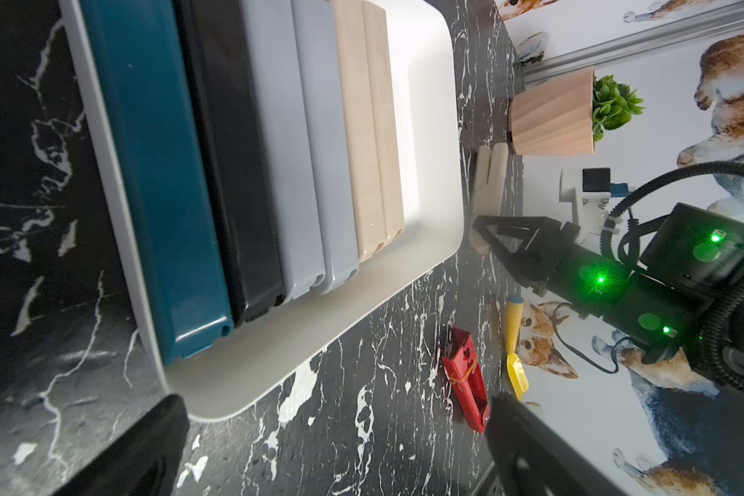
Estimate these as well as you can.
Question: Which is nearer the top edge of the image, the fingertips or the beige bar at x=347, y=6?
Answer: the beige bar at x=347, y=6

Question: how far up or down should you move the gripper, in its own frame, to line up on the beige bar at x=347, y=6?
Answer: 11.4 centimetres up

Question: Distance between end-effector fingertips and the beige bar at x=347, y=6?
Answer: 17.6 centimetres

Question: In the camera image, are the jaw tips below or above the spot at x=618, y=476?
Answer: above

